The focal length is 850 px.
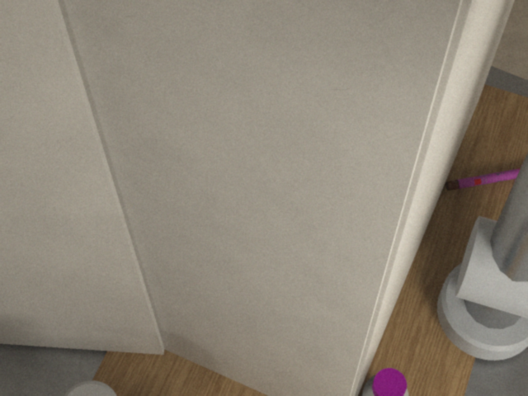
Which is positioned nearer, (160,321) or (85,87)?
(85,87)

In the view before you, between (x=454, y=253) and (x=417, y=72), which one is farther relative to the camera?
(x=454, y=253)

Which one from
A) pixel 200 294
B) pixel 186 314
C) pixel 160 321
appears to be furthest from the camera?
pixel 160 321

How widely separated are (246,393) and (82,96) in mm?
461

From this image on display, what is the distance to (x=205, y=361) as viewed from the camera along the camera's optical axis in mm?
867

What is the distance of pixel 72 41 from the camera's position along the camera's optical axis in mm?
467

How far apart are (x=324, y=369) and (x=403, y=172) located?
33.7cm

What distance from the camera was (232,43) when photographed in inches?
15.94

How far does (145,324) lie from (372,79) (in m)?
0.495

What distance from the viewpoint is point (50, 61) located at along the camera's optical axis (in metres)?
0.473

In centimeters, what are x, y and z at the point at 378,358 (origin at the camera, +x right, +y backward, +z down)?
(11.9, -88.8, 16.8)

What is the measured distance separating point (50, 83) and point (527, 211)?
412 millimetres

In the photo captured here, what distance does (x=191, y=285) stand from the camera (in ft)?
2.296

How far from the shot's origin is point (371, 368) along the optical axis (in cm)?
88.3

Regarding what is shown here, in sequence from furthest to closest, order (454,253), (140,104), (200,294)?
(454,253) → (200,294) → (140,104)

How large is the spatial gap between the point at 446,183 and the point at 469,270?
8.58 inches

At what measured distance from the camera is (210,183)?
53.5 centimetres

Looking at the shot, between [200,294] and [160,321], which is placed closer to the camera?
[200,294]

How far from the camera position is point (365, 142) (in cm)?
42.5

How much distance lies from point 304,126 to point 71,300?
0.414 metres

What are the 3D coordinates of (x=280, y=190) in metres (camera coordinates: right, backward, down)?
(0.010, -0.503, -0.005)

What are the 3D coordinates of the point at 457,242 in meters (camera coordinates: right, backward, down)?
(0.217, -0.955, 0.050)

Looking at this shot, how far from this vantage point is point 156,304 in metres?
0.781
